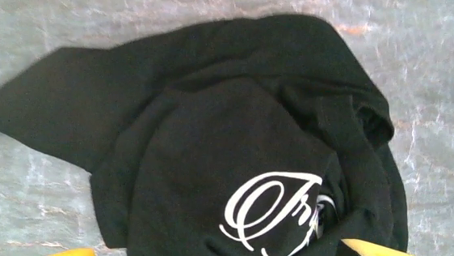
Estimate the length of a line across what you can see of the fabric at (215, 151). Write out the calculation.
True span: about 26.2 cm
Edges: (127, 252), (328, 24)
Span in the image = sqrt((328 - 127)^2 + (252 - 24)^2) = 304 px
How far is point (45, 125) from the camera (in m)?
0.24
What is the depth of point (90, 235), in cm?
26.0
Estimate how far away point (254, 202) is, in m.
0.21
